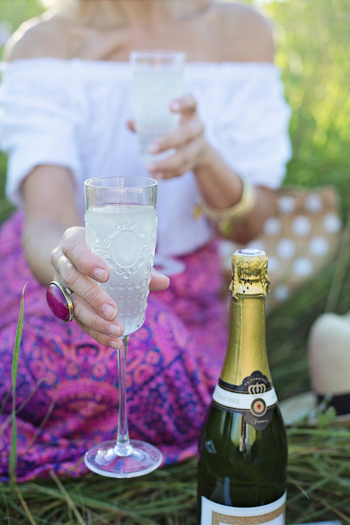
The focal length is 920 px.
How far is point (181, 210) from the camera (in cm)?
117.8
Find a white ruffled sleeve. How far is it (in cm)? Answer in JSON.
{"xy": [253, 124], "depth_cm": 121.0}
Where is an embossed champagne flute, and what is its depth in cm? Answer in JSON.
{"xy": [128, 290], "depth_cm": 70.4}
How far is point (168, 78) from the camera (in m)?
1.005
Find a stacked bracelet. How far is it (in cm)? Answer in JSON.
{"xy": [233, 211], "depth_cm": 112.4}
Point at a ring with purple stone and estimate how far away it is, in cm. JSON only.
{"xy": [60, 301], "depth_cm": 71.3}
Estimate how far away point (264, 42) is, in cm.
123.4
